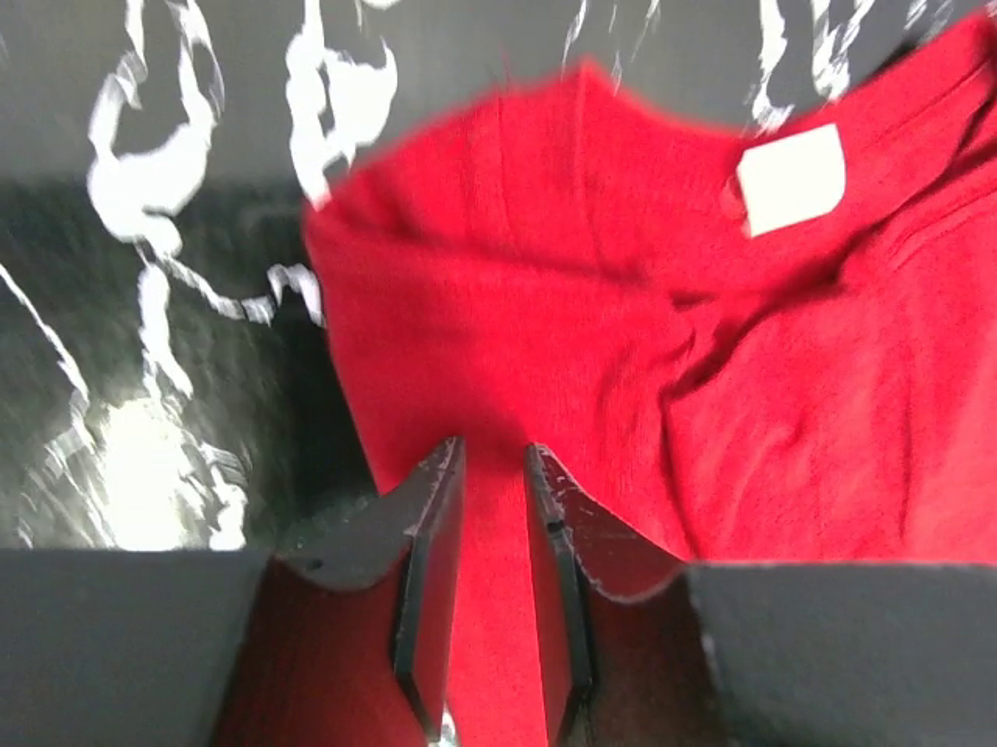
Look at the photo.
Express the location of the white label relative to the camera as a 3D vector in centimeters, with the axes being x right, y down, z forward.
(8.1, -5.6, 16.7)
